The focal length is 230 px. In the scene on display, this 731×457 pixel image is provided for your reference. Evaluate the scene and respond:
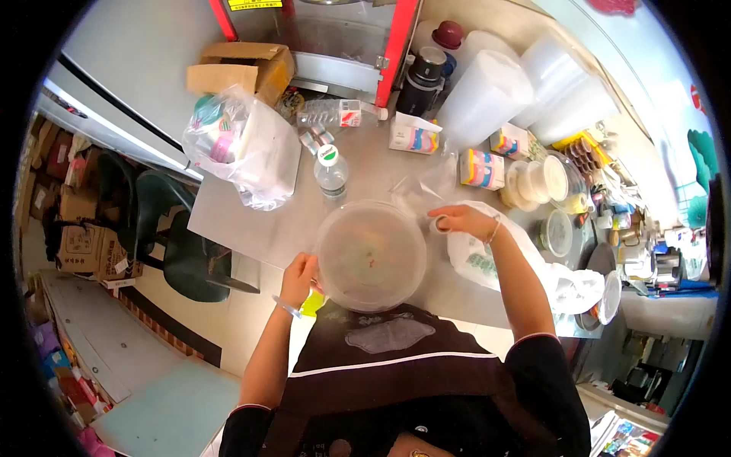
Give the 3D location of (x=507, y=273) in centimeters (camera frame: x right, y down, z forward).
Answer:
(24.8, 7.6, 36.0)

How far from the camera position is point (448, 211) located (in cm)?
46.1

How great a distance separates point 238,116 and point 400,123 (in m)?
0.374

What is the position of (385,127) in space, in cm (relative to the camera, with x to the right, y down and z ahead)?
(4.7, -28.0, 58.7)

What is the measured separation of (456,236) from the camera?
501mm

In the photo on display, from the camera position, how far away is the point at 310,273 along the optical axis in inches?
17.33

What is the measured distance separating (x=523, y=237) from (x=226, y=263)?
3.226 feet

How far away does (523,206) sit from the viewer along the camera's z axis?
54.3 centimetres

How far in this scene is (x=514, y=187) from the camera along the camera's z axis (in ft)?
1.752

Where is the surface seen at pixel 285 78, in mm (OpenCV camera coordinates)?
(-190, -354, 433)

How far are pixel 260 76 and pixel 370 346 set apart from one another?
0.500 metres

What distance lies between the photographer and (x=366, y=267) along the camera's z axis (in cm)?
46.6

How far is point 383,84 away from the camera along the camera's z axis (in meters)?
0.471

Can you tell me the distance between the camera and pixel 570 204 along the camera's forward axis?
2.018ft

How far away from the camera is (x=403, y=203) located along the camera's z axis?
56.8 cm
